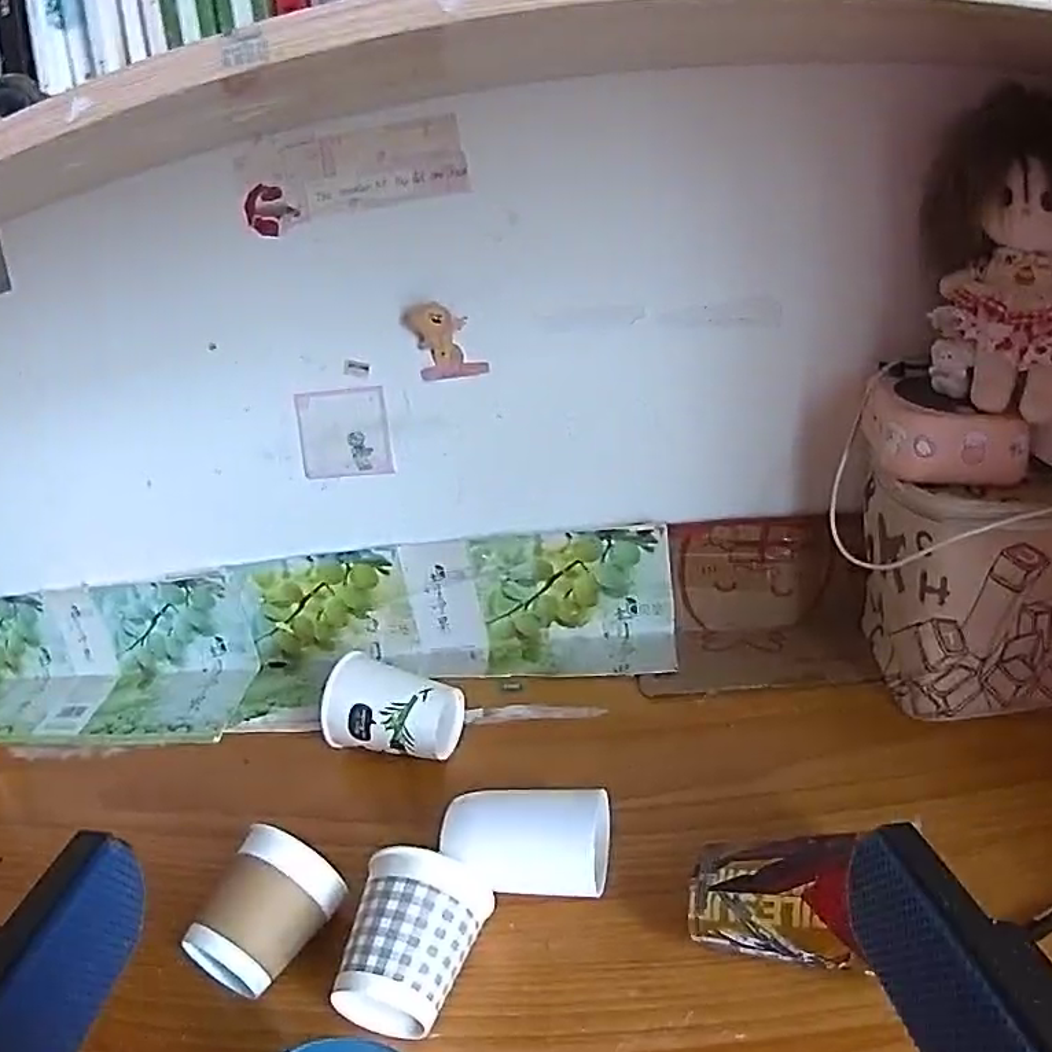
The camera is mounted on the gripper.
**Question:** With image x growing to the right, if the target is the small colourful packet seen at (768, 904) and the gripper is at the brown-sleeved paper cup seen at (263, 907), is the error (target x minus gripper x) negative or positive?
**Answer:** Positive.

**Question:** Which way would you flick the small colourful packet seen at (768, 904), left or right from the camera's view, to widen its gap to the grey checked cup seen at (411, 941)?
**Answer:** Right.

